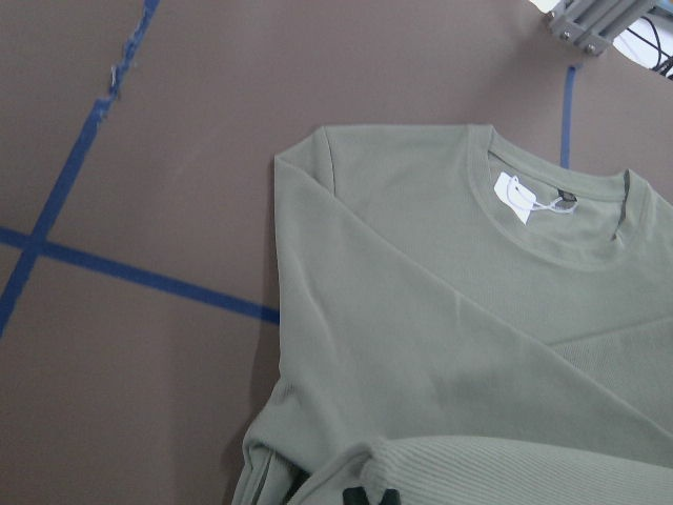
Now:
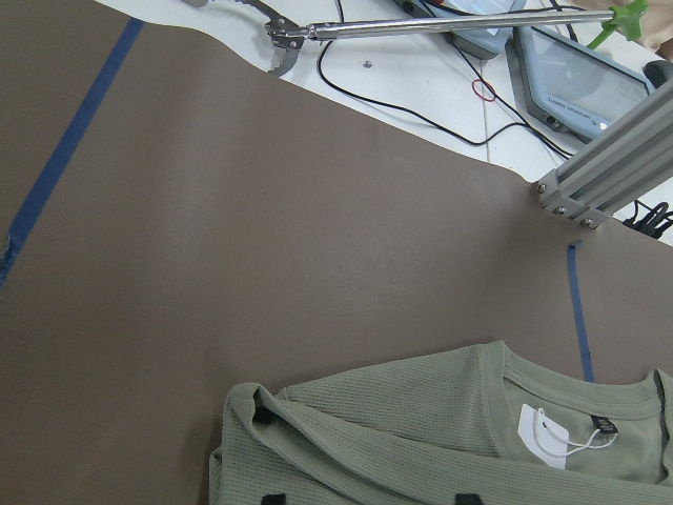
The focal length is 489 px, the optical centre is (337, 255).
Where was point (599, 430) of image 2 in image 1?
[562, 199]
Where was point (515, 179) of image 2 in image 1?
[531, 8]
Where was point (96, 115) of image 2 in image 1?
out of view
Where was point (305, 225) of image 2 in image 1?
[343, 24]
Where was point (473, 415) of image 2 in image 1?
[459, 170]
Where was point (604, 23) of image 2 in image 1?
out of view
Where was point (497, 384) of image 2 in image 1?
[482, 154]
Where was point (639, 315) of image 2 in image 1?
[625, 129]
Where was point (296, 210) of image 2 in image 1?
[336, 12]
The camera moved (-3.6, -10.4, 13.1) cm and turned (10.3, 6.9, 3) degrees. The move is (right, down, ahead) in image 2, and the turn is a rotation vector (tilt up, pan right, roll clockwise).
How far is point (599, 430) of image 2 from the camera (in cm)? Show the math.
In image 1: (562, 199)
Lens distortion: small
Corrected for the turn = (562, 199) rotated by (-10.3, -6.9, -3) degrees = (492, 278)
Shift in y = 278 - 430 = -152 px
Pixels from centre = 278 - 255 = 23 px
Depth = (focal length · move down - pixels from centre · move ahead) / shift = (489 · (-10.4) - 23 · 13.1) / (-152) = (-5085.6 - 301.3) / (-152) = -5386.9 / (-152) = 35.4 cm
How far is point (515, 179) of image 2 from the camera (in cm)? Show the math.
In image 1: (531, 8)
Lens distortion: small
Corrected for the turn = (531, 8) rotated by (-10.3, -6.9, -3) degrees = (445, 110)
Shift in x = 445 - 515 = -70 px
Pixels from centre = 445 - 337 = 108 px
Depth = (focal length · move right - pixels from centre · move ahead) / shift = (489 · (-3.6) - 108 · 13.1) / (-70) = (-1760.4 - 1414.8) / (-70) = -3175.2 / (-70) = 45.4 cm
